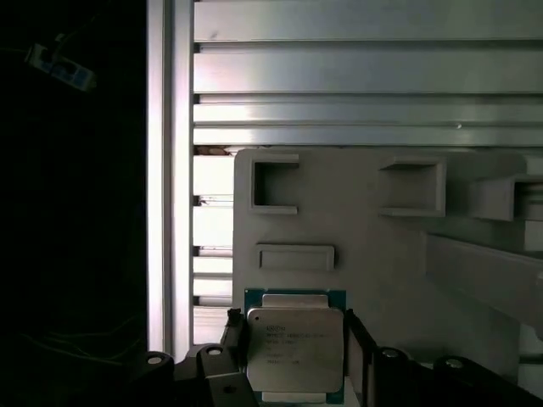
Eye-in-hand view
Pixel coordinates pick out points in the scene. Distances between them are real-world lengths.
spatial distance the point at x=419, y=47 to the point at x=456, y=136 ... 73 millimeters
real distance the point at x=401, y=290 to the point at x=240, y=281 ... 122 millimeters
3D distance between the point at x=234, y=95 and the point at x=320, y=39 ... 78 millimeters
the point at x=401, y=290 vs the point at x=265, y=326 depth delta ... 105 millimeters
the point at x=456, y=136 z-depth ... 252 millimeters
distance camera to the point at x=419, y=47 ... 251 millimeters
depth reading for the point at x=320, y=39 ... 255 millimeters
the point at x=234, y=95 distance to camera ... 261 millimeters
